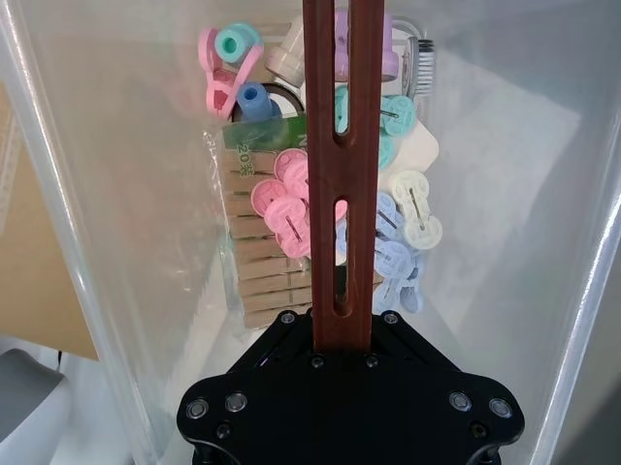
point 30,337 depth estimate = 18.1 inches.
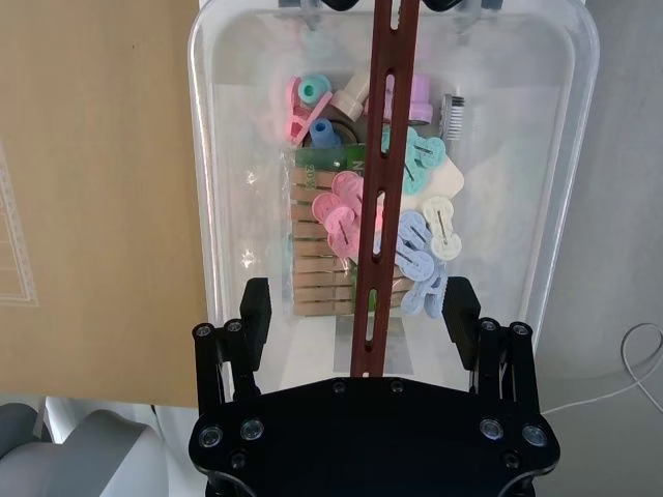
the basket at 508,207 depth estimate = 13.6 inches.
